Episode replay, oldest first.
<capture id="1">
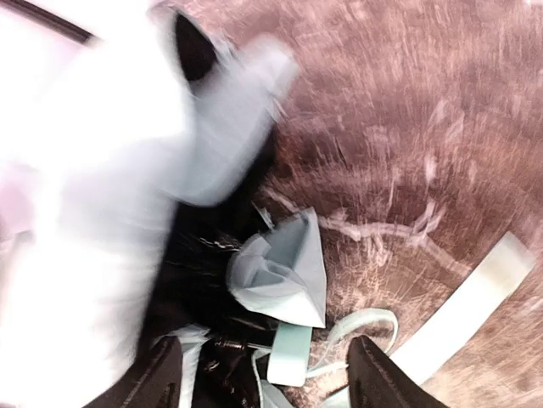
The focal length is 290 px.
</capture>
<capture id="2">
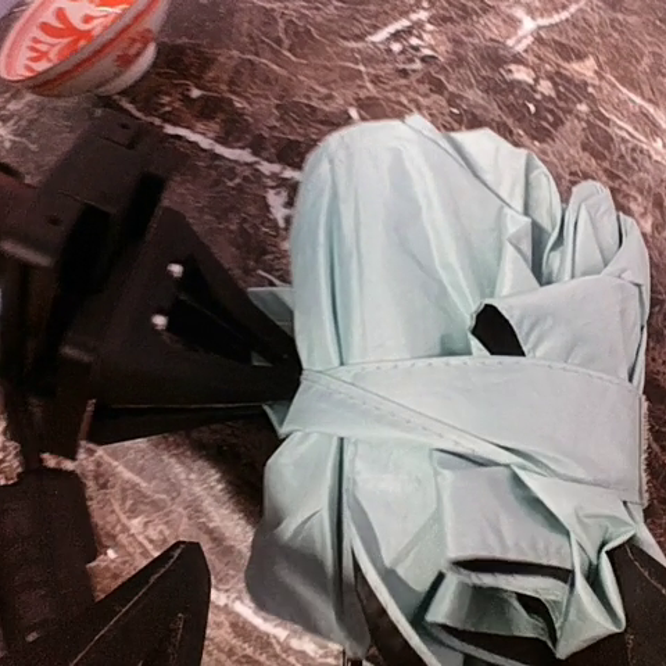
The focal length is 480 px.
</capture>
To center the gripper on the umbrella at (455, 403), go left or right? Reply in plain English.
Horizontally, the umbrella at (455, 403) is offset from the gripper to the right.
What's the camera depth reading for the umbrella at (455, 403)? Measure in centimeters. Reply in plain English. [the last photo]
The umbrella at (455, 403) sits 10.3 cm from the camera.
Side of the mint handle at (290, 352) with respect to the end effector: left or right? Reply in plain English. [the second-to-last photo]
For alignment with the mint handle at (290, 352), the direction of travel is right.
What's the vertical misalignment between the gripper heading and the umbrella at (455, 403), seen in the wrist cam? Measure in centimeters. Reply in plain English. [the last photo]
In the eye-in-hand camera, the up/down gap between the gripper's aim and the umbrella at (455, 403) is 2.9 cm up.
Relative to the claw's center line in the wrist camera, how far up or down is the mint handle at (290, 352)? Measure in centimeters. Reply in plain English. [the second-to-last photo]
From the hand camera's perspective, the mint handle at (290, 352) is offset from the gripper centerline by 6.9 cm down.
